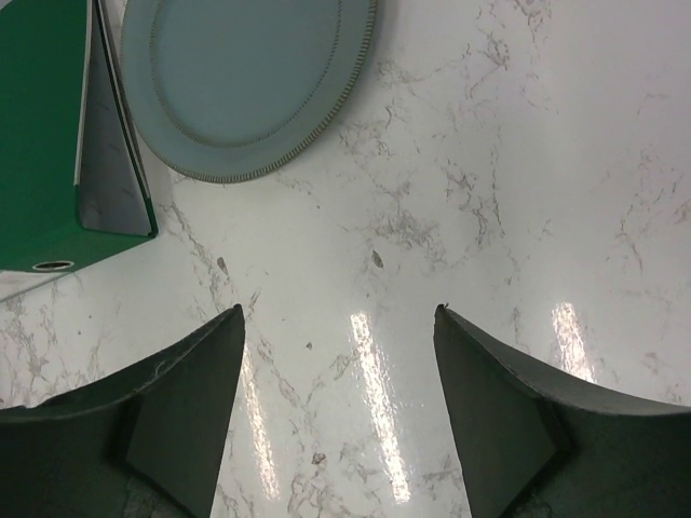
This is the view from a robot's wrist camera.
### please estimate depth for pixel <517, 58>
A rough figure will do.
10 inches

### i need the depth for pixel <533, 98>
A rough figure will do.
10 inches

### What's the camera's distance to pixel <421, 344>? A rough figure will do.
11 inches

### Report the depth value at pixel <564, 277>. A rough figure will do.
9 inches

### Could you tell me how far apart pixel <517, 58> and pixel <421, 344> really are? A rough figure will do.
7 inches

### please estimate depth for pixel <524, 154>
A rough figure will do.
10 inches

